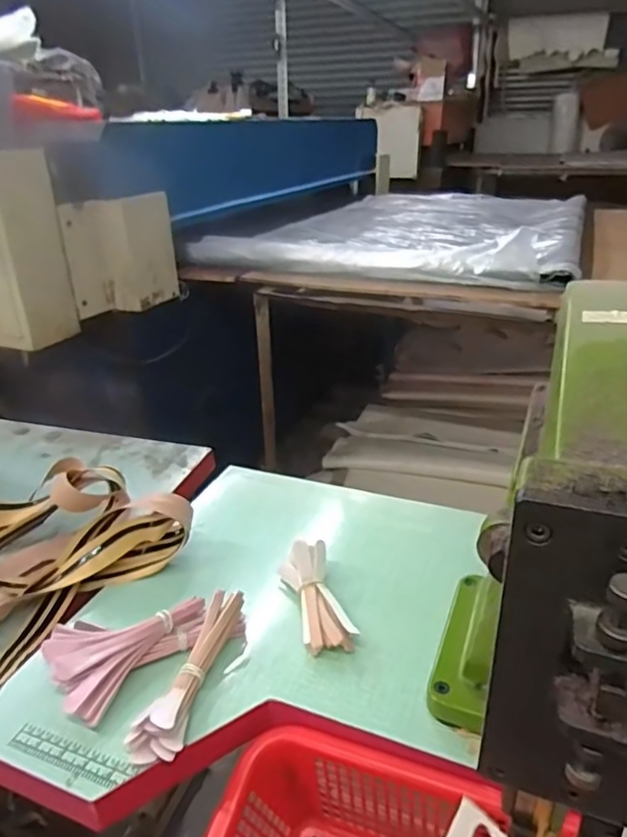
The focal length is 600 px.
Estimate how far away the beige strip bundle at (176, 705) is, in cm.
56.6
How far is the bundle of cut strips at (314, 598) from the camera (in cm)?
65.1
